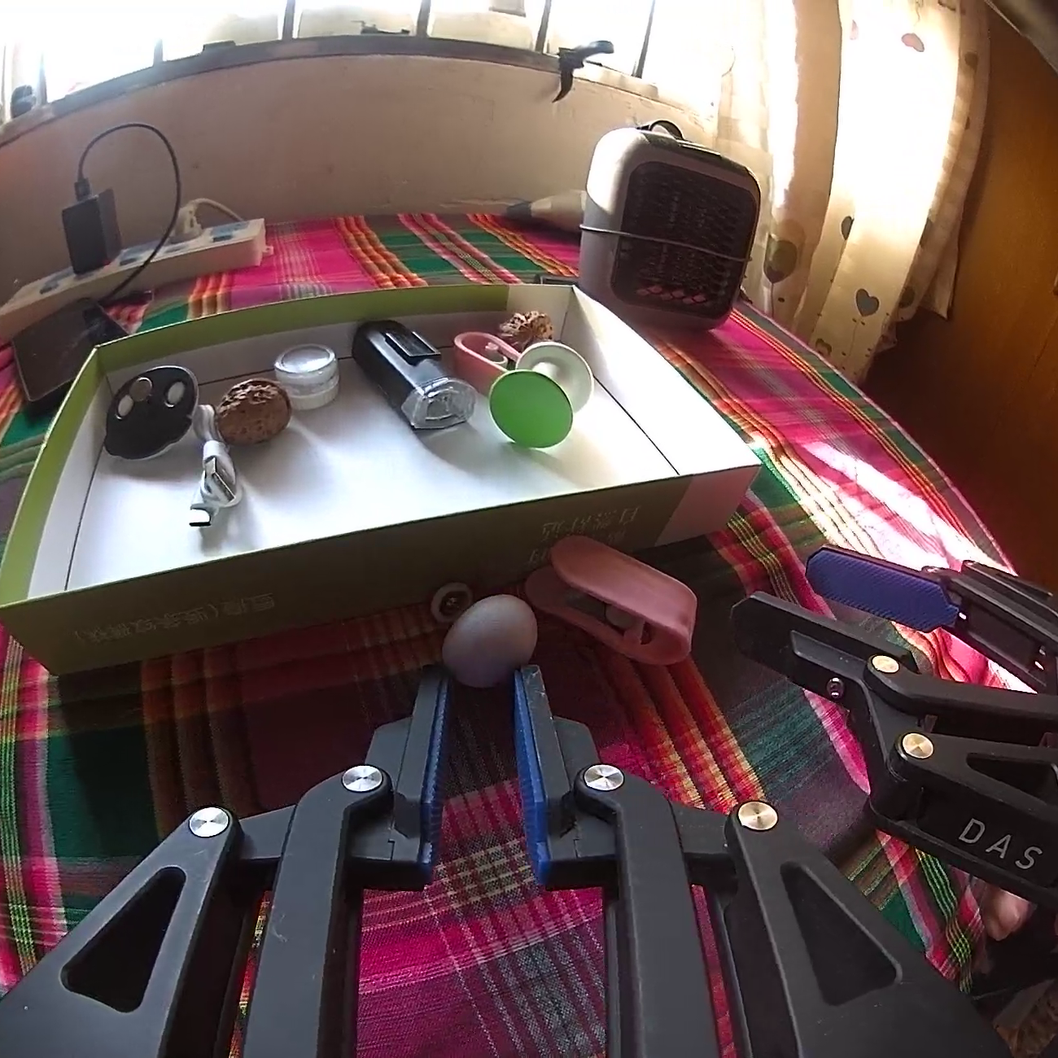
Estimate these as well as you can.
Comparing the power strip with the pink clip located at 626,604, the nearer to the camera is the pink clip.
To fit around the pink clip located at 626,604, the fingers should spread 2.5 cm.
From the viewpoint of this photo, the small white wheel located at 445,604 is 14.2 cm away.
